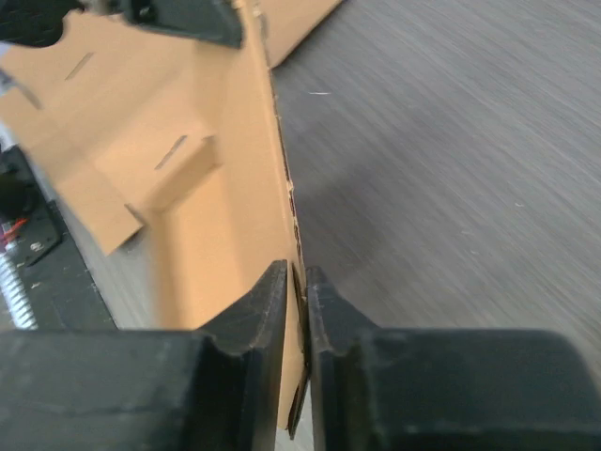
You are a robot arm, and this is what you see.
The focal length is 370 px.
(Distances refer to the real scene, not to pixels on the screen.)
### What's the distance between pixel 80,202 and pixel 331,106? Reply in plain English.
From pixel 80,202 to pixel 331,106 it is 14 in.

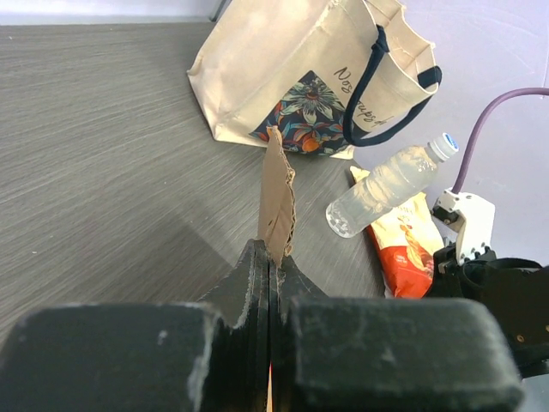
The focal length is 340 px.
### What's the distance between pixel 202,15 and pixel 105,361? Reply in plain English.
From pixel 202,15 to pixel 105,361 it is 33 in.

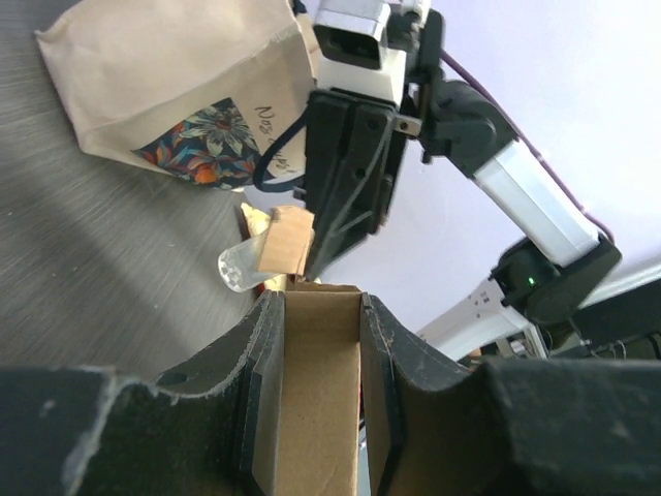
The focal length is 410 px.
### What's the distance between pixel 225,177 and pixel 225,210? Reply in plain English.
From pixel 225,177 to pixel 225,210 it is 4 in.

